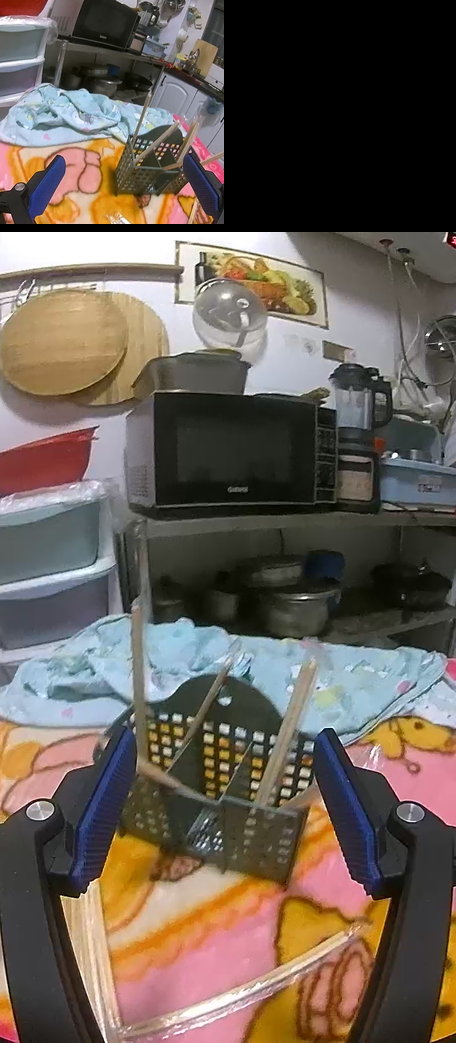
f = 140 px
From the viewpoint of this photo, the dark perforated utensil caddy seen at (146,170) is 0.246 meters away.
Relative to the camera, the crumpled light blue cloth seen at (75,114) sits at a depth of 0.468 meters.
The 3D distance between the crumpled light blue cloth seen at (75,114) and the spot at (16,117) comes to 0.195 meters.
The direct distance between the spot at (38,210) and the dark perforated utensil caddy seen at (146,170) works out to 0.218 meters.
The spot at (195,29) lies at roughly 1.531 meters from the camera.
